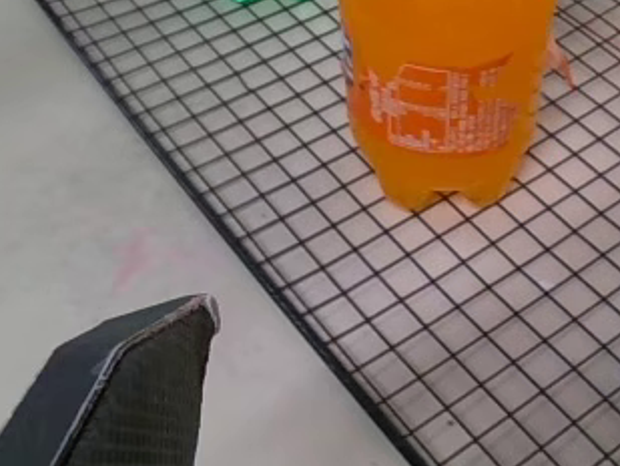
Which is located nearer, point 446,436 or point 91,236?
point 446,436

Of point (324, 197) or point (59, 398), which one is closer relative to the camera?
point (59, 398)

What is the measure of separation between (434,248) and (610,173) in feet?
0.239

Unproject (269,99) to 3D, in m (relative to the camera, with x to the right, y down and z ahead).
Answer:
(-0.015, -0.052, 0.317)

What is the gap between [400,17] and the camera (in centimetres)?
21.4

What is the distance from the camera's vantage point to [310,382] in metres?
0.233

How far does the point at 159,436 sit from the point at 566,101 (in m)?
0.256

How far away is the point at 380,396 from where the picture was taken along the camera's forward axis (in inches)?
8.86

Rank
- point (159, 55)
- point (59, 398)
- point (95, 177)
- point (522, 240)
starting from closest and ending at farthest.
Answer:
point (59, 398)
point (522, 240)
point (95, 177)
point (159, 55)

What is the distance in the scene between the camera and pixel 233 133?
0.305 m

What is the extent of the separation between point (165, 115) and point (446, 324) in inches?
5.54

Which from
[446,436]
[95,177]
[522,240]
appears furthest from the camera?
[95,177]

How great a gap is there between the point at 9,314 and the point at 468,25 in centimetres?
16.4

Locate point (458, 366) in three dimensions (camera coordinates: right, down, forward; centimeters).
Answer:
(4.4, 4.0, 23.1)

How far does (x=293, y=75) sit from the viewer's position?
12.82 inches

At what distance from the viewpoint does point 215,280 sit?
0.854 ft

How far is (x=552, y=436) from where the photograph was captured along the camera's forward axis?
0.213 meters

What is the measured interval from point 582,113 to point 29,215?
0.204 m

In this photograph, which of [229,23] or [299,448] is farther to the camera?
[229,23]

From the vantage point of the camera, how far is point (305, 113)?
0.310 metres

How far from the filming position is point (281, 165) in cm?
29.3

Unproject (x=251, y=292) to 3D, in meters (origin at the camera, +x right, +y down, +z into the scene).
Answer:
(-0.018, 0.019, 0.256)
